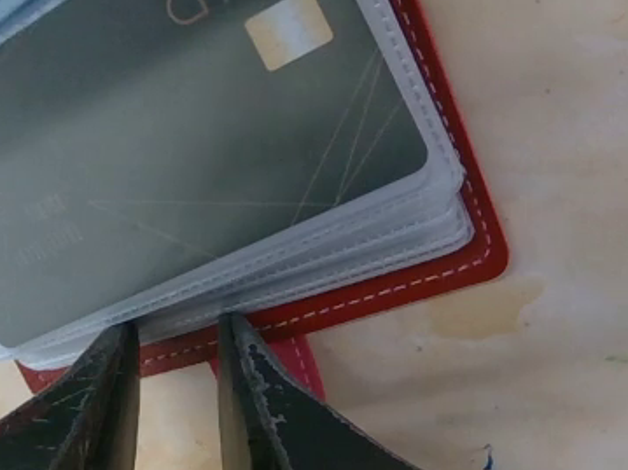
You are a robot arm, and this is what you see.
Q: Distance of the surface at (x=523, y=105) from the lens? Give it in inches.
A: Around 5.2 inches.
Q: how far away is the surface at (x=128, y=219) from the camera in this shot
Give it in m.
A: 0.124 meters or so.
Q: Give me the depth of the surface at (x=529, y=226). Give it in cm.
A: 14.0 centimeters.
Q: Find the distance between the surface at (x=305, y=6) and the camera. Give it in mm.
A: It's roughly 110 millimeters from the lens.
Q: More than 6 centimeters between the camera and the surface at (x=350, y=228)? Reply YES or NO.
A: YES
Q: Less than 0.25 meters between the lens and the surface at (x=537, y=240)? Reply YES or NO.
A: YES
